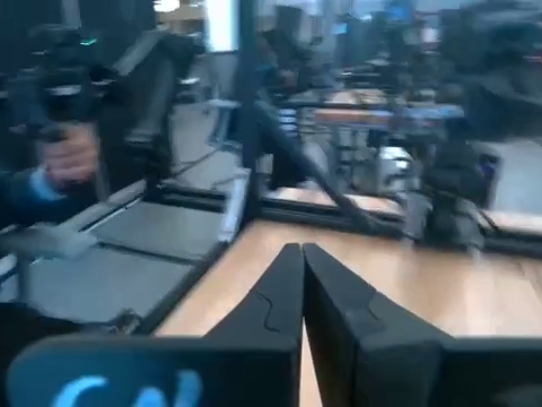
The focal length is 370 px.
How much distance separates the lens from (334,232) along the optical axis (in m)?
0.771

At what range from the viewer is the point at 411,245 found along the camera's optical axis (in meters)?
0.711

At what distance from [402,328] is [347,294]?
14mm

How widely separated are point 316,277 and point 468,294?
1.908 feet

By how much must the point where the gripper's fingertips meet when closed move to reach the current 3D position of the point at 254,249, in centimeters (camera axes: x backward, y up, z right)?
(-60.8, -7.0, -4.0)

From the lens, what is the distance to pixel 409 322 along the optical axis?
0.210 feet

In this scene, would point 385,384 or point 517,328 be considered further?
point 517,328

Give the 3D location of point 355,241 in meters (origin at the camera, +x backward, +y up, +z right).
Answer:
(-0.738, -0.075, 0.166)

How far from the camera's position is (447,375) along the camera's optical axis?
0.120 ft

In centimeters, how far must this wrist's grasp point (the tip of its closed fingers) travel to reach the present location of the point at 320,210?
72.4

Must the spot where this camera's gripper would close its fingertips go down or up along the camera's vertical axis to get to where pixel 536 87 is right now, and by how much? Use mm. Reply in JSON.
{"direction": "up", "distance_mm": 131}

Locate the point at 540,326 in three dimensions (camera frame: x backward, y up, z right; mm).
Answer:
(-502, -165, 362)

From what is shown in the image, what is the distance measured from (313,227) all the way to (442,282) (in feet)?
0.918

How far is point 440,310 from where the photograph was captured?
537 mm

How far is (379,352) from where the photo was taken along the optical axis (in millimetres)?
53

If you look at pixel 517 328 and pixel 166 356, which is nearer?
pixel 166 356

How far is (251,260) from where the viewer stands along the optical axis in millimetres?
677

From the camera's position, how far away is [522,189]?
3.402 meters

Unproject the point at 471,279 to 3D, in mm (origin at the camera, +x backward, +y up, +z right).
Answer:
(-607, -124, 326)

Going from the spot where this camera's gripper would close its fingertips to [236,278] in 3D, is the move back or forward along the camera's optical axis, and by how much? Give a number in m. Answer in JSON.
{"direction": "forward", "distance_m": 0.514}

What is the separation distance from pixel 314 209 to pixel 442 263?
28.5cm

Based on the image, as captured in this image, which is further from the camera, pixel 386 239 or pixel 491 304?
pixel 386 239

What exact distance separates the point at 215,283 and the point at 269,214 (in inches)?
10.37

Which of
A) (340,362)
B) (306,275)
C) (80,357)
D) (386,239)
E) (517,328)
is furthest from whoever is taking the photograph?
(386,239)

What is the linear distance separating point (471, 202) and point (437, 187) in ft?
0.218

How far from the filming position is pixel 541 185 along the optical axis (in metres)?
3.483

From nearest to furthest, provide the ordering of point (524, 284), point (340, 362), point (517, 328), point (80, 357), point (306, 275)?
point (80, 357) < point (340, 362) < point (306, 275) < point (517, 328) < point (524, 284)
